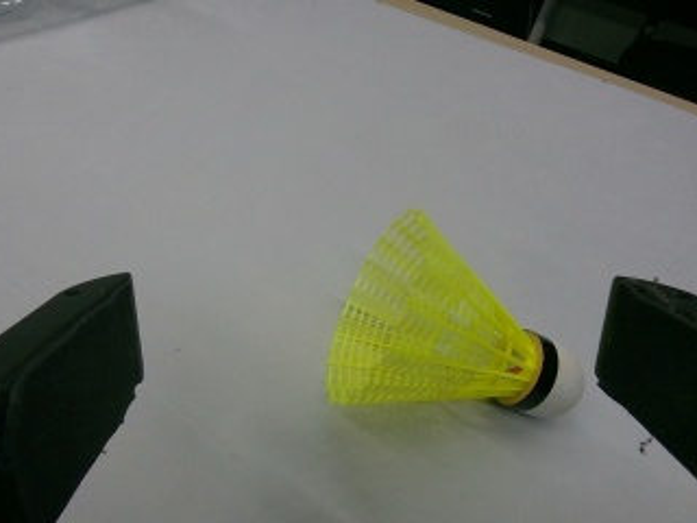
**Question:** Can you measure the surface at column 203, row 487 to the surface at column 107, row 70 in cm?
**Answer:** 25.4

**Question:** Distance of the surface at column 388, row 408 from the lens in cm?
**Answer:** 16.1

**Question:** The surface at column 456, row 452 and the white tabletop located at column 194, row 164: distance in cm?
**Answer:** 17.5

**Question:** Find the depth of the white tabletop located at column 194, row 164. [cm]
**Answer:** 23.3

